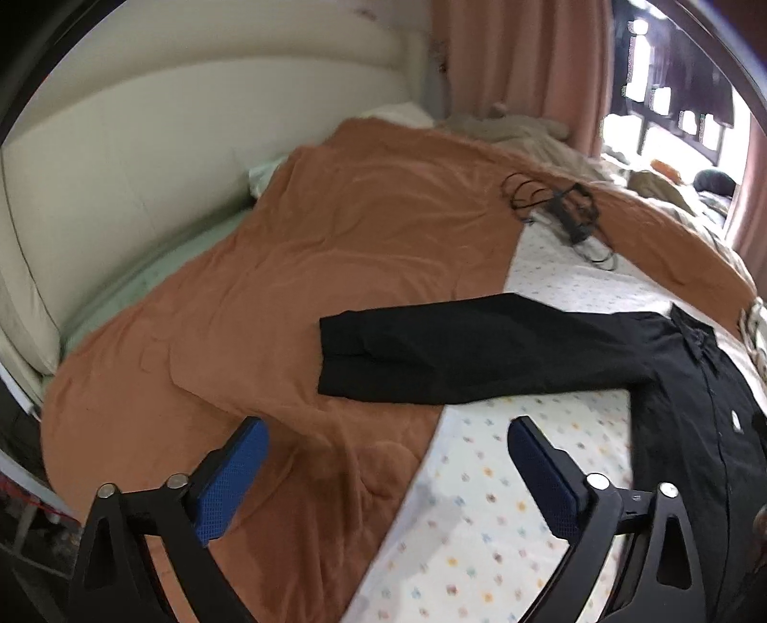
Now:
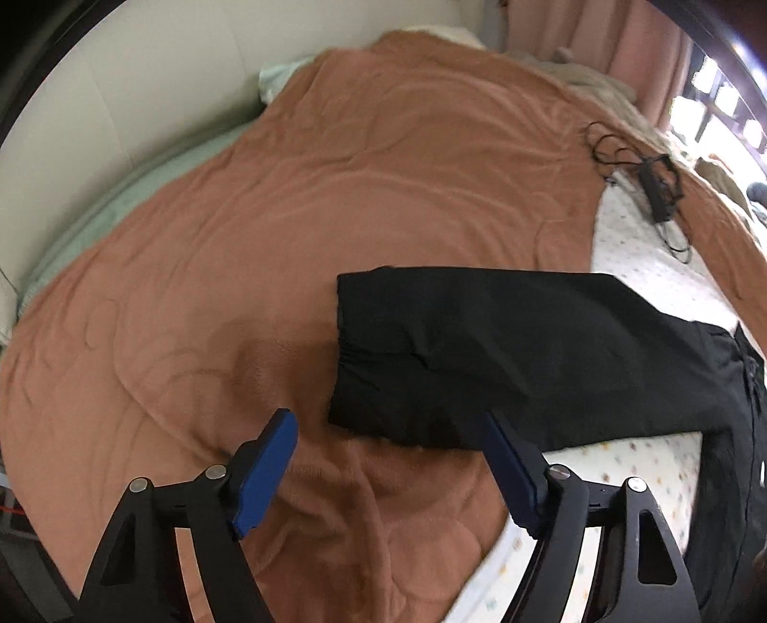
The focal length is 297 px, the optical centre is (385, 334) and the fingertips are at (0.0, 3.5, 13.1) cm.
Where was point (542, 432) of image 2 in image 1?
[453, 392]
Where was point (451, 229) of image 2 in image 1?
[392, 284]
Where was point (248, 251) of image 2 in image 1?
[260, 309]
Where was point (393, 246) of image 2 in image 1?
[354, 299]
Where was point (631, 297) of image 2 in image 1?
[530, 305]
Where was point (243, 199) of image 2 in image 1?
[252, 275]
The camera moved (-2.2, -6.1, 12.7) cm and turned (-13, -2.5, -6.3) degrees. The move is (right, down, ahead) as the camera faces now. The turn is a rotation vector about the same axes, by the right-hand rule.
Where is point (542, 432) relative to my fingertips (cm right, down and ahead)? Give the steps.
Match in image 1: (453, 392)
Lens distortion: too large to triangulate
Estimated depth ≈ 15.5 cm
Right of the camera ≈ 9.6 cm
Down from the camera ≈ 5.9 cm
From the fingertips = (right, down, depth) − fingertips = (9.6, 5.9, 15.5) − (0.0, 3.5, 13.1) = (9.6, 2.4, 2.4) cm
If I closed now, would that point be between the fingertips? no
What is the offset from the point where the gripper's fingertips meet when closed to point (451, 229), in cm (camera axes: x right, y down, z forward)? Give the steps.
Match in image 1: (392, 284)
Lens distortion: too large to triangulate
Estimated depth ≈ 25.4 cm
Right of the camera ≈ 6.0 cm
Down from the camera ≈ -9.6 cm
From the fingertips = (right, down, depth) − fingertips = (6.0, -9.6, 25.4) − (0.0, 3.5, 13.1) = (6.0, -13.1, 12.3) cm
If I closed now, would that point be between the fingertips? no
